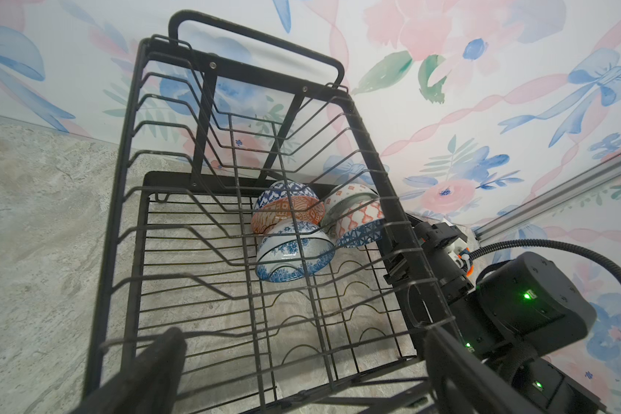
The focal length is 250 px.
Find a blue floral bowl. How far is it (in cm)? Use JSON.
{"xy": [280, 273], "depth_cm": 36.3}
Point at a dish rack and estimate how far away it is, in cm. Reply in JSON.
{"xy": [287, 344], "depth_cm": 33.6}
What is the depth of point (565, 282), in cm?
23.6
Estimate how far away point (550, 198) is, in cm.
61.6
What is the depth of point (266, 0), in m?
0.284
